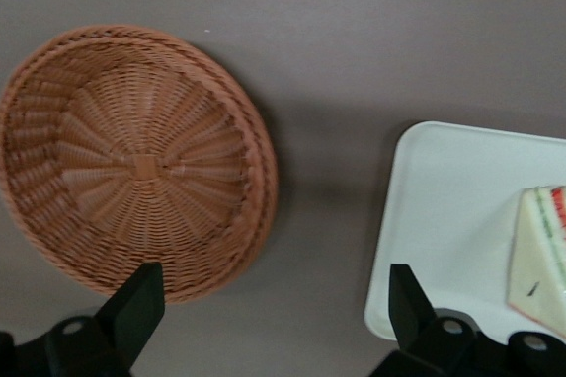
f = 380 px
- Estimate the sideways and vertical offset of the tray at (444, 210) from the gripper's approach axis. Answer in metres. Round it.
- Move the gripper 0.16m to the right and 0.06m down.
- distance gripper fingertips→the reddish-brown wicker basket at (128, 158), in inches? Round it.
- The reddish-brown wicker basket at (128, 158) is 13in away.
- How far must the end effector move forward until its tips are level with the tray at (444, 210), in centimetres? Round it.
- The tray at (444, 210) is 25cm ahead.
